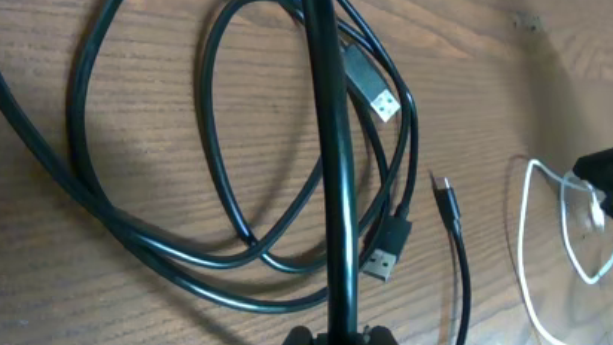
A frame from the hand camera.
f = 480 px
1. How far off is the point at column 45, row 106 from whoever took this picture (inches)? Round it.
6 inches
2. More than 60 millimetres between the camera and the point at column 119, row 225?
Yes
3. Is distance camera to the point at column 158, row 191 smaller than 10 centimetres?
No
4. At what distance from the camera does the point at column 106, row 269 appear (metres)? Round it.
0.15 metres
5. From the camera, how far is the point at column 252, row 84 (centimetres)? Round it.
20 centimetres
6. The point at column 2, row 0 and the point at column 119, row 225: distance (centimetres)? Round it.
7 centimetres
